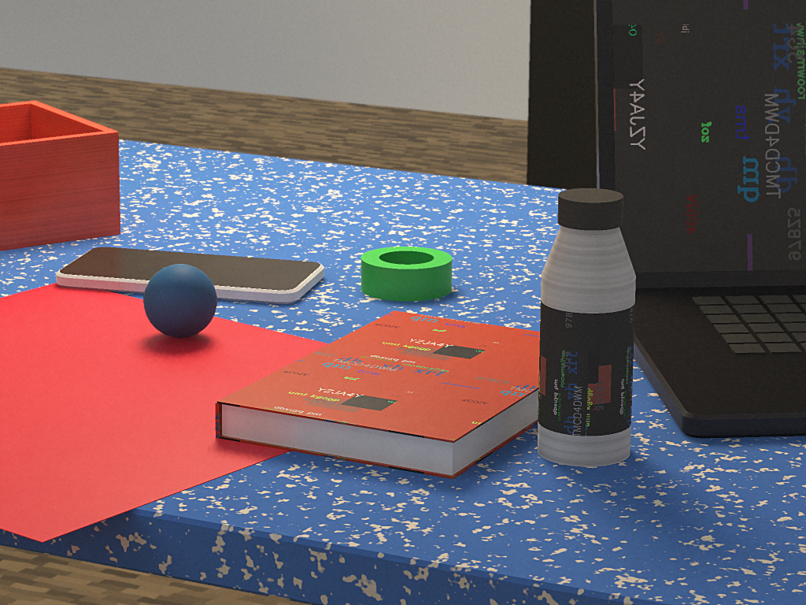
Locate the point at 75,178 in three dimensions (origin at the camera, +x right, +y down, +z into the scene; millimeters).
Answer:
(-202, -77, 1624)

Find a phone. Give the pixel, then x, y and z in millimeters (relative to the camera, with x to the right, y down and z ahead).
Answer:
(220, 269), at (-106, -20, 1535)

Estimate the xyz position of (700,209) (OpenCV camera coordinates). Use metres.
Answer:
(0.169, -0.052, 1.491)

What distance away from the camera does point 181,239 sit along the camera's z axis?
164.0 centimetres

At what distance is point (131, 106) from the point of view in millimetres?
6371

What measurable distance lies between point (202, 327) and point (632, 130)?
0.891ft

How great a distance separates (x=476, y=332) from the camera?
1373 millimetres

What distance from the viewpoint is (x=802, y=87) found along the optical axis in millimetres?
1496

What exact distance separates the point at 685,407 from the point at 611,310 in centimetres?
9.2

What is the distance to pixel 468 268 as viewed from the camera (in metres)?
1.576

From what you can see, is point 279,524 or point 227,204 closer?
point 279,524

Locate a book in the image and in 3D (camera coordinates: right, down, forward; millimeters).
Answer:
[397, 396], at (-3, 45, 1263)

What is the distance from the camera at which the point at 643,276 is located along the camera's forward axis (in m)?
1.488

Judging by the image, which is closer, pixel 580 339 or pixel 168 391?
pixel 580 339

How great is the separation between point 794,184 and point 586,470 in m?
0.343

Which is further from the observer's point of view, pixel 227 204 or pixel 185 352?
pixel 227 204

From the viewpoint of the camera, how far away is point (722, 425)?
4.141 ft

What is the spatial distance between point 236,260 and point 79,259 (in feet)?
0.305

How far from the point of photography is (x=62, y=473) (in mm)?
1207
